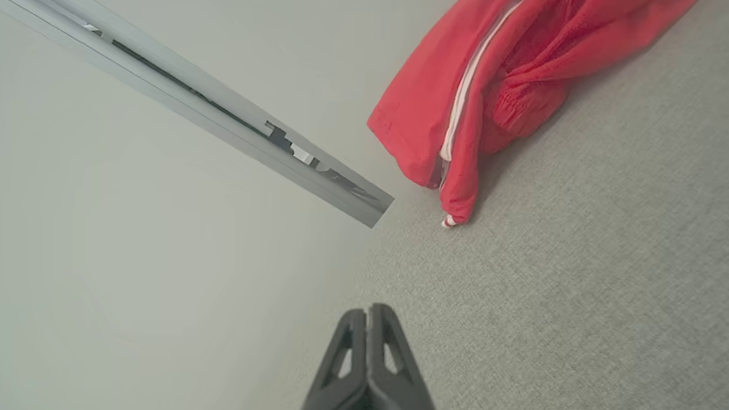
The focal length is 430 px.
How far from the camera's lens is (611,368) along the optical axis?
166 mm

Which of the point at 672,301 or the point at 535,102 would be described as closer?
the point at 672,301

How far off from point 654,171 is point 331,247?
627 millimetres

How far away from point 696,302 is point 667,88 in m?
0.129

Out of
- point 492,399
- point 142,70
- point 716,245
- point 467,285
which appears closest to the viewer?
point 716,245

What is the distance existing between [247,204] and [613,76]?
59.7 centimetres

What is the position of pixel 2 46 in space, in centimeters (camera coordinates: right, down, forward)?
(-51.2, -22.4, 64.1)

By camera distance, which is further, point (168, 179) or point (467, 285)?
point (168, 179)

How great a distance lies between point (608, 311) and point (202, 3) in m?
0.669

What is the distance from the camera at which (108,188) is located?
0.719 metres

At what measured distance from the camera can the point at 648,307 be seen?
170mm

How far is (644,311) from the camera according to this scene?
0.171 m

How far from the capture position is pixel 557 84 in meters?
0.294

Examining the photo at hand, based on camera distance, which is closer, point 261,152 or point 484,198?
point 484,198

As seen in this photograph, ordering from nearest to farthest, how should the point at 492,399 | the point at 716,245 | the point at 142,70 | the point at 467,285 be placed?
the point at 716,245
the point at 492,399
the point at 467,285
the point at 142,70

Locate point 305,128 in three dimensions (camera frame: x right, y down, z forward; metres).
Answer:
(-0.095, -0.119, 0.727)

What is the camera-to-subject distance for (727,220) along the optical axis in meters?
0.167

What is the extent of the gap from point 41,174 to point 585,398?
2.676 ft

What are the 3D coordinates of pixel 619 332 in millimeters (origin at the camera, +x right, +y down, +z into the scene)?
(106, 52, 173)

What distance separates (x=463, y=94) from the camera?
30.0 centimetres

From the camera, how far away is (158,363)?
2.674 ft

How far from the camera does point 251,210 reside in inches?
29.82

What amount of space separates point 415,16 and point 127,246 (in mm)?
599
